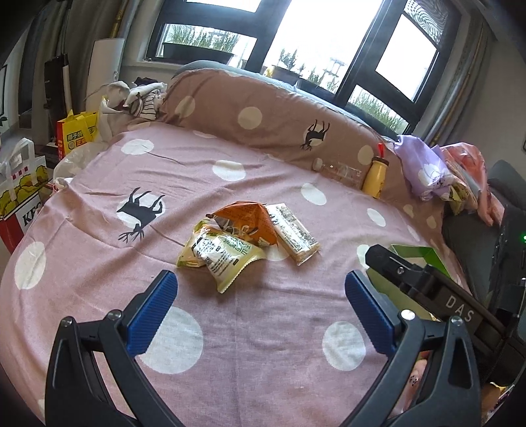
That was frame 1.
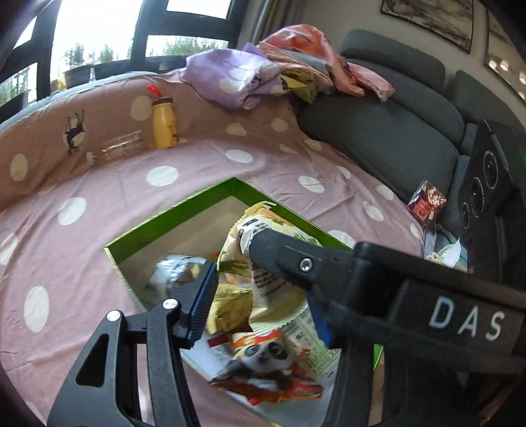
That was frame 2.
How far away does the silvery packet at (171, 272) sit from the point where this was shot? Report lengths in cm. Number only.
18.1
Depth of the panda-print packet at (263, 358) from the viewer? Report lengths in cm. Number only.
10.9
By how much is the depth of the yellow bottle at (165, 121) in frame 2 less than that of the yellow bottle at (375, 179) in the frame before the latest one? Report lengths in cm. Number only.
15.5
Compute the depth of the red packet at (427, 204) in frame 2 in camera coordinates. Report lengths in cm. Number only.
47.4
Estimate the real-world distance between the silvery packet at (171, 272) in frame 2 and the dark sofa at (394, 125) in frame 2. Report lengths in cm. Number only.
81.6
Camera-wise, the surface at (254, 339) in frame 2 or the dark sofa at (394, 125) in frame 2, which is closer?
surface at (254, 339) in frame 2
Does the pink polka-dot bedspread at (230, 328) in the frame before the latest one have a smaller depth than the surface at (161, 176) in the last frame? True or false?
true
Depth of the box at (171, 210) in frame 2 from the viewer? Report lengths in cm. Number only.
21.8
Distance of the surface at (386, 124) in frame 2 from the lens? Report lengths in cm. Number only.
60.1
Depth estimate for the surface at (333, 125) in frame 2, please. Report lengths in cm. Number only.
69.9
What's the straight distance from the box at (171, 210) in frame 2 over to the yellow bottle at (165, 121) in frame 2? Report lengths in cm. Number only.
35.4
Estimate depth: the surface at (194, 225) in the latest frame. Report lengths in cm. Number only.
26.8
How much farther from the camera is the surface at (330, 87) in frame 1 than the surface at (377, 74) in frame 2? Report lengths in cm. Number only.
45.1
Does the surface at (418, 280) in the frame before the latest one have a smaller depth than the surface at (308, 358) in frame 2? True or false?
true
